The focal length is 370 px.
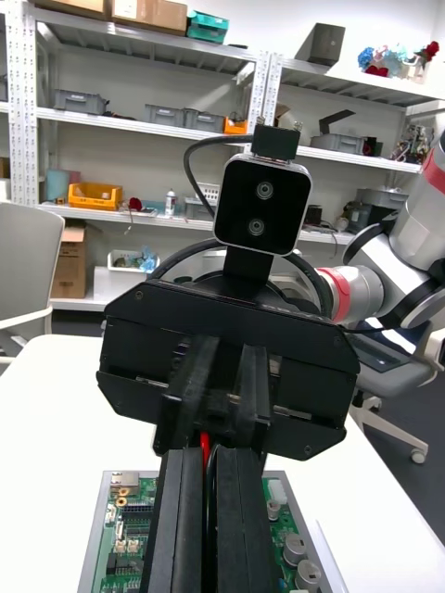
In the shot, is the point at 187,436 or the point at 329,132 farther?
the point at 329,132

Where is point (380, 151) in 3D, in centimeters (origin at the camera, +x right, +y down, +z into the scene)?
(118.6, -105.9, 265.7)

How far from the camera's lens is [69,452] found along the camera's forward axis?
565 millimetres

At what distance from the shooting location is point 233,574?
0.070m

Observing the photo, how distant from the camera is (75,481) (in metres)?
0.517

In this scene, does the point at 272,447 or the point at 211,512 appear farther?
the point at 272,447

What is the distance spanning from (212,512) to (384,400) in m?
2.274

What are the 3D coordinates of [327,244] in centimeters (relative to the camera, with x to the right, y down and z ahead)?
(86.8, -40.9, 291.3)

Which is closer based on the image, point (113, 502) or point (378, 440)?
point (113, 502)

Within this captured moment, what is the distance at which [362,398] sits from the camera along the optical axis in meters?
1.765

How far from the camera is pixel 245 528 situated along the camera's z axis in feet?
0.260

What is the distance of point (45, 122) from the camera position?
2.225 m

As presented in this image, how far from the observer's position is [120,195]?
2.531m

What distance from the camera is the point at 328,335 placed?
6.03 inches

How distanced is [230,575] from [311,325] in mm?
101

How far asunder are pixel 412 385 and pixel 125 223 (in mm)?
2059

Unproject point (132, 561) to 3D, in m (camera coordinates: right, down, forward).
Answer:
(-0.069, 0.211, 0.283)

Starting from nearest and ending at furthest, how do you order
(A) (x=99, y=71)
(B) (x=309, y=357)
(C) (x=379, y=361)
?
1. (B) (x=309, y=357)
2. (C) (x=379, y=361)
3. (A) (x=99, y=71)

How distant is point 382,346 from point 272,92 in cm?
161.9

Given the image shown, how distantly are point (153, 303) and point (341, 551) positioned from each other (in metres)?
0.492

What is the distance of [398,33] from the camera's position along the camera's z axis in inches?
96.50

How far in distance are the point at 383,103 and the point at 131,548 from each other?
10.432ft

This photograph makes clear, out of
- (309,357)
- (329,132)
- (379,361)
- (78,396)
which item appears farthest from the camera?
(329,132)
